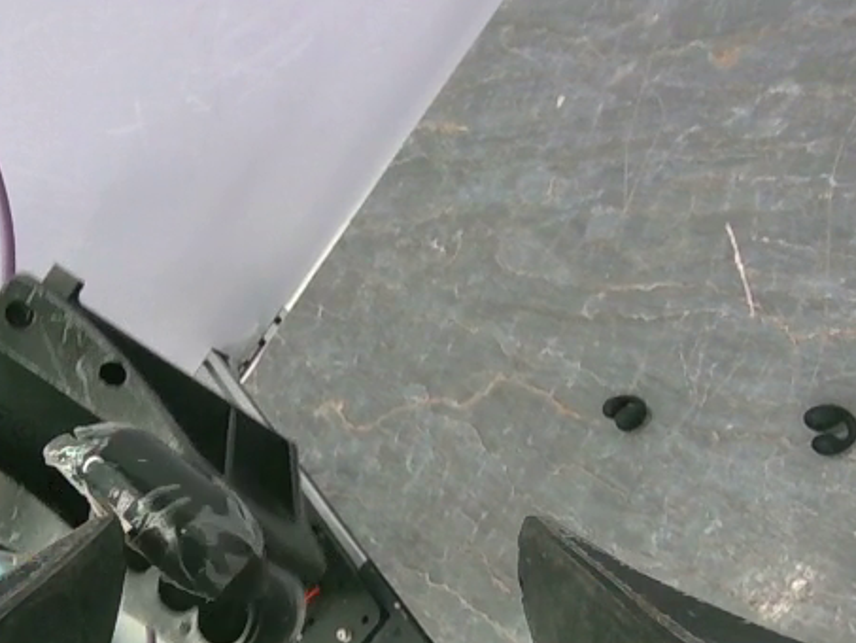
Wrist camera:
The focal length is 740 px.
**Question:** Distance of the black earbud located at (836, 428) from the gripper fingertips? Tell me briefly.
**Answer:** It measures 35.3 cm.

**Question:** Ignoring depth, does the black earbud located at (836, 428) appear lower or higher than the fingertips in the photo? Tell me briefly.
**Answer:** The black earbud located at (836, 428) is higher in the photo.

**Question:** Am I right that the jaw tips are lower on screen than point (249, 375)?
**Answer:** Yes.

